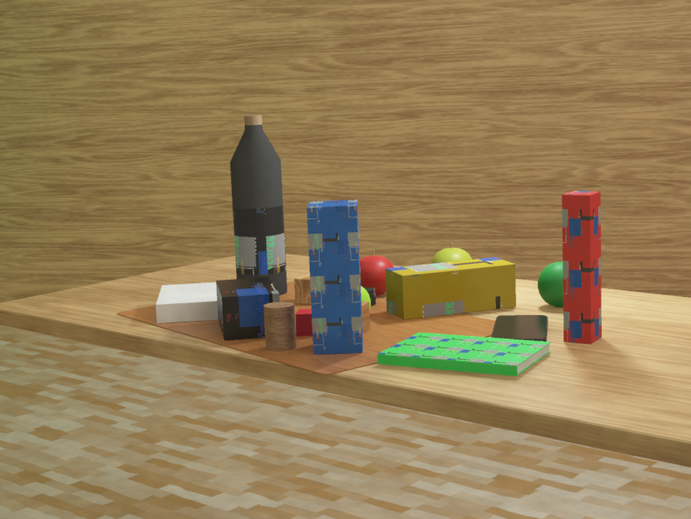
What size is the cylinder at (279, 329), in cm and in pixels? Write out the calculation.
True span ≈ 6.9 cm
Endpoints: (278, 302), (281, 351)
Span in pixels = √((281 - 278)² + (351 - 302)²) = 49 px
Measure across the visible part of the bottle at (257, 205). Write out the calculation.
True span ≈ 8.5 cm
Endpoints: (233, 206), (282, 204)
Span in pixels = √((282 - 233)² + (206 - 204)²) = 49 px
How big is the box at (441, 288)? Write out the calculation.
True span ≈ 20.6 cm
Endpoints: (385, 295), (514, 281)
Span in pixels = √((514 - 385)² + (295 - 281)²) = 130 px
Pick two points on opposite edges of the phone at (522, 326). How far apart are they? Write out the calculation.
True span ≈ 7.8 cm
Endpoints: (495, 324), (547, 328)
Span in pixels = √((547 - 495)² + (328 - 324)²) = 52 px
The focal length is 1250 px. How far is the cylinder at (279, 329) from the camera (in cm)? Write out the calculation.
Distance = focal length × true span / span in pixels = 1250 × 6.9 / 49 = 176.0 cm
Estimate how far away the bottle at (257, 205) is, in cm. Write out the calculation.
Distance = focal length × true span / span in pixels = 1250 × 8.5 / 49 = 216.8 cm
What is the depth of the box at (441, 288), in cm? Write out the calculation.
Distance = focal length × true span / span in pixels = 1250 × 20.6 / 130 = 198.1 cm
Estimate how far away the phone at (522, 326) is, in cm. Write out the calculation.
Distance = focal length × true span / span in pixels = 1250 × 7.8 / 52 = 187.5 cm
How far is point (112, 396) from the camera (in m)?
4.160
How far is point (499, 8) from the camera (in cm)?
489.6
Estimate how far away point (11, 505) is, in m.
3.164
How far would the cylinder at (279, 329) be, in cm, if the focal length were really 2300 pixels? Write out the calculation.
Distance = focal length × true span / span in pixels = 2300 × 6.9 / 49 = 323.9 cm
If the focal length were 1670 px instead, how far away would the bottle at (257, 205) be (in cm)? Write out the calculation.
Distance = focal length × true span / span in pixels = 1670 × 8.5 / 49 = 289.7 cm
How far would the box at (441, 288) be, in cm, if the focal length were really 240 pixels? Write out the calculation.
Distance = focal length × true span / span in pixels = 240 × 20.6 / 130 = 38.0 cm
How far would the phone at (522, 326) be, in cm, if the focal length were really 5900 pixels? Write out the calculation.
Distance = focal length × true span / span in pixels = 5900 × 7.8 / 52 = 885.0 cm
